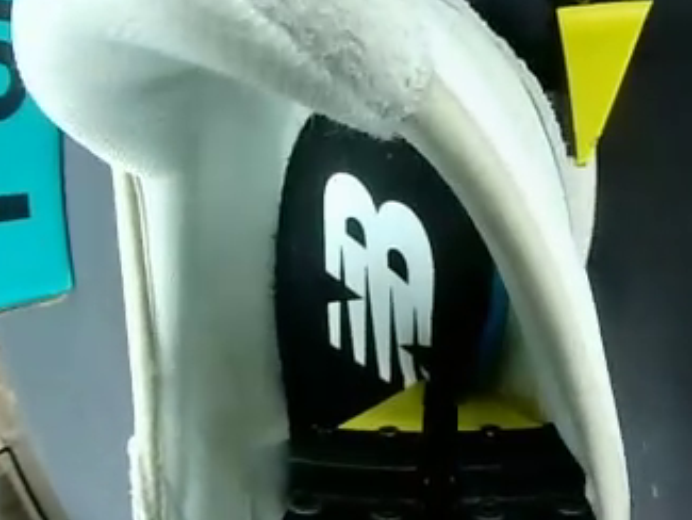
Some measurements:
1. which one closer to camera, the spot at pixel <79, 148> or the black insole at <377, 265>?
The black insole at <377, 265>.
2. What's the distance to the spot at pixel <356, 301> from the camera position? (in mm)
Roughly 111 millimetres.
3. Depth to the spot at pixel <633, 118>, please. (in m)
Roughly 0.100 metres.
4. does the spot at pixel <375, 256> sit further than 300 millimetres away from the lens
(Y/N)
N.
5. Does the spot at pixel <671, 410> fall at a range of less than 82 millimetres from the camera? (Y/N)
N.
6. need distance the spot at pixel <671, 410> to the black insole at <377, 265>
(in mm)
Roughly 102 millimetres.
